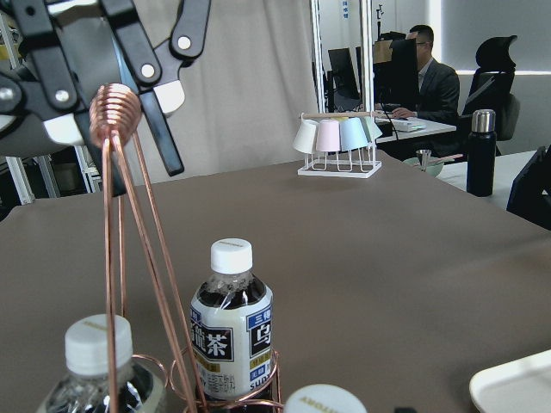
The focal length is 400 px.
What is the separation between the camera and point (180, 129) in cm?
191.6

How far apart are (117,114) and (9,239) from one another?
1.009 meters

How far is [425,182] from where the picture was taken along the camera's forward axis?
1.029 meters

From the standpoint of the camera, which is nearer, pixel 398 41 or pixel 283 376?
pixel 283 376

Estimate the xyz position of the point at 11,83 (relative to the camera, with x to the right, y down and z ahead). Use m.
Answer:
(-0.127, -0.059, 0.190)

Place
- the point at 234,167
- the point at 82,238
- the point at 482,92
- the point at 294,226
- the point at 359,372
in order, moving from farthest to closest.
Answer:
the point at 482,92, the point at 234,167, the point at 82,238, the point at 294,226, the point at 359,372

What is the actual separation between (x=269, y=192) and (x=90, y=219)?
482 millimetres

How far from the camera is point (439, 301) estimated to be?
0.553 metres

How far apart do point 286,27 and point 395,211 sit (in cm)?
128.3

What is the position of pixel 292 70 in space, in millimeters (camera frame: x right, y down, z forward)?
(74, -635, 1881)

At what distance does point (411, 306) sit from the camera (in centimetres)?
55.0

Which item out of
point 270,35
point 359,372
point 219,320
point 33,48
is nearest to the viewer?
point 33,48

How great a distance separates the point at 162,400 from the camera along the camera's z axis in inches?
9.43

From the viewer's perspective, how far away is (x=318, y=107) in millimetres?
1976

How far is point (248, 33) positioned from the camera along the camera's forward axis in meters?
1.840

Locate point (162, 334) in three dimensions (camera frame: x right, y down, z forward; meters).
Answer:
(-0.159, 0.180, 0.554)

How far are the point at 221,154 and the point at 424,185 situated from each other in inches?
46.12

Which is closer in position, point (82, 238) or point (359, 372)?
point (359, 372)

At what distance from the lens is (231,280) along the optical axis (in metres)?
0.284

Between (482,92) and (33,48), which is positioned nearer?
(33,48)

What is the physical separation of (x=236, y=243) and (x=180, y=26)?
0.151m

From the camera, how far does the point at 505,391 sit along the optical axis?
399 mm

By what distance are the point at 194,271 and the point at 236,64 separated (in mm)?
1404
